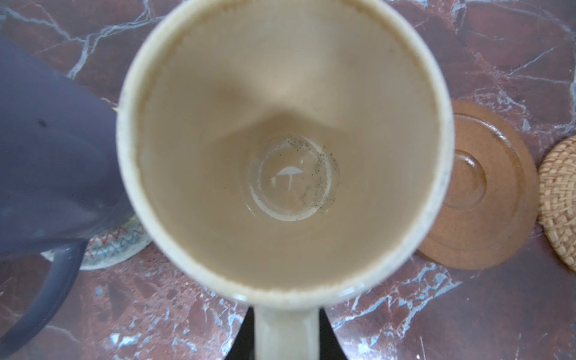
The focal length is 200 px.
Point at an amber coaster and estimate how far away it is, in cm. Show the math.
Location: (483, 226)
Edges: (469, 269), (503, 119)
Apparent size = √((503 − 469)² + (269 − 119)²) = 154 px
Real size ≈ 10.4 cm
Distance = focal length × real size / apparent size = 200 × 10.4 / 154 = 13.5 cm
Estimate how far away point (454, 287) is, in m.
0.140
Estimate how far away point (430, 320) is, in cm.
13.7
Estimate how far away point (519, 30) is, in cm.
16.8
